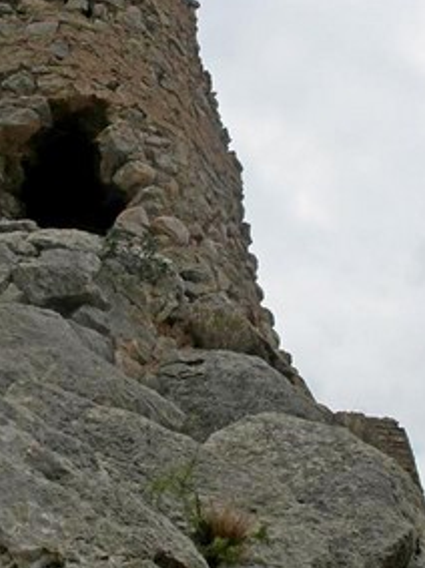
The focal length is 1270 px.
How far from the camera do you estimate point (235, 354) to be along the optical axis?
19.2ft

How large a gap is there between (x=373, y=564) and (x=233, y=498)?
48 cm

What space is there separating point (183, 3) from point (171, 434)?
5155 millimetres

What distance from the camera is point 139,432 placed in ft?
13.6

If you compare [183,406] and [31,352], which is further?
[183,406]

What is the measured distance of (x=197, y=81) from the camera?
8.46m

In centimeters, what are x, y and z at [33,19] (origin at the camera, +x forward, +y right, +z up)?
(751, -107, 157)

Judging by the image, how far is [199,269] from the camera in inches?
272

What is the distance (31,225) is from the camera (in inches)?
253

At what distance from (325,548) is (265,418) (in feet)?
3.06

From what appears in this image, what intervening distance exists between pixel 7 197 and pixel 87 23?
1.23 m

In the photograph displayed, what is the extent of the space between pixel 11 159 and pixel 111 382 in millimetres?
3083

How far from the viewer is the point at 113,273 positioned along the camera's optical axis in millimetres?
5970

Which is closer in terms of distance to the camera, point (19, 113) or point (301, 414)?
point (301, 414)

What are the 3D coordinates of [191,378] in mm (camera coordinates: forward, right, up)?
(5559, -92, -411)

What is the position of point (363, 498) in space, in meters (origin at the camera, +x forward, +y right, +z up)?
(4.32, 0.51, -0.72)

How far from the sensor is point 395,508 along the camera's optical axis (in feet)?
14.3

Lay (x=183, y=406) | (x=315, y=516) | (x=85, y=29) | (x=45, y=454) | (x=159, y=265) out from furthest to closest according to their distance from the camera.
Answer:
(x=85, y=29) > (x=159, y=265) > (x=183, y=406) > (x=315, y=516) > (x=45, y=454)

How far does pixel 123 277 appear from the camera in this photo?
6.00 m

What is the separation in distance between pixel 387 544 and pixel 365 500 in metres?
0.23

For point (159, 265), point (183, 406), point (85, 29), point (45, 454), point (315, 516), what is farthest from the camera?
point (85, 29)

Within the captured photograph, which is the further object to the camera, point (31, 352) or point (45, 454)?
point (31, 352)

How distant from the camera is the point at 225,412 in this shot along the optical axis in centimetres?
527
